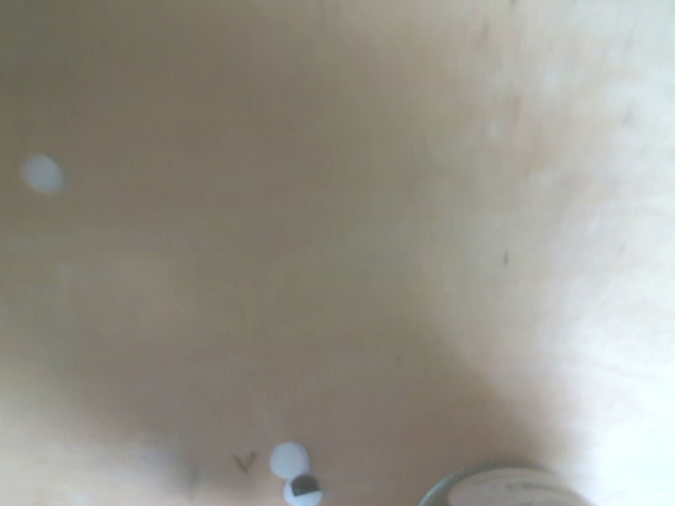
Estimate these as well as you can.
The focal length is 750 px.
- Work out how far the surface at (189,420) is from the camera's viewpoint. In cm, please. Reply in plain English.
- The surface at (189,420) is at a depth of 18.5cm.
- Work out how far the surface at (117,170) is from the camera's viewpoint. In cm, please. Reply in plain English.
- The surface at (117,170) is at a depth of 16.7cm.
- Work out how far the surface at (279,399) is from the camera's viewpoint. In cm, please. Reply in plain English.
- The surface at (279,399) is at a depth of 18.5cm.
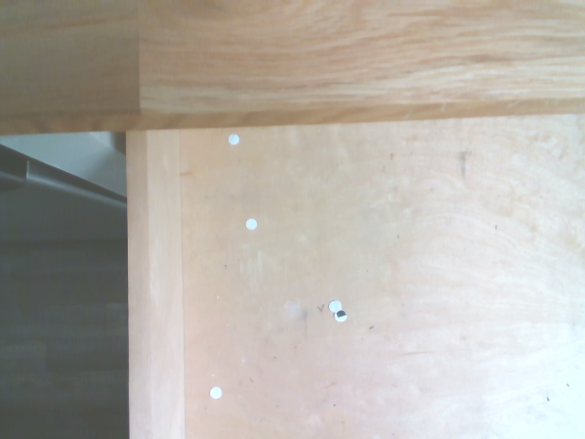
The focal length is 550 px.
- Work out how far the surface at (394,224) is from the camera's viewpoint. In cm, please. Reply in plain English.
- The surface at (394,224) is at a depth of 39.8cm.
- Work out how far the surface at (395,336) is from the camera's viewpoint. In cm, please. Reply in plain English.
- The surface at (395,336) is at a depth of 39.8cm.
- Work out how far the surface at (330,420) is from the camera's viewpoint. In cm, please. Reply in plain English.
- The surface at (330,420) is at a depth of 39.5cm.
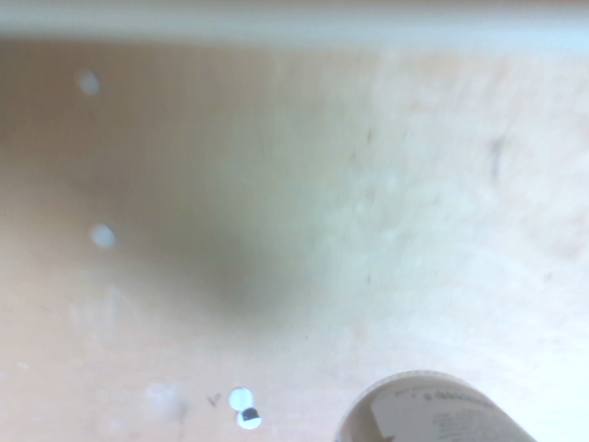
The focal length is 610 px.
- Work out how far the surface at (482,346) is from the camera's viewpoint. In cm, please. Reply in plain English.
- The surface at (482,346) is at a depth of 24.3cm.
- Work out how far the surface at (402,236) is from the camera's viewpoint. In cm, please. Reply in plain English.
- The surface at (402,236) is at a depth of 23.7cm.
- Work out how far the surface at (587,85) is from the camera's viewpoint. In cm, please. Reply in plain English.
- The surface at (587,85) is at a depth of 23.3cm.
